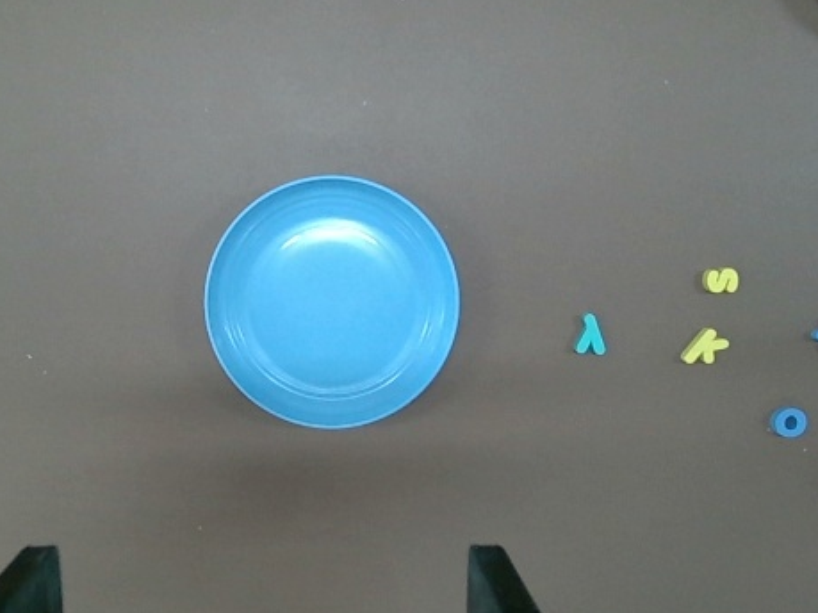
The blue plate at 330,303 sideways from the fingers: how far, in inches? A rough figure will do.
right 1 in
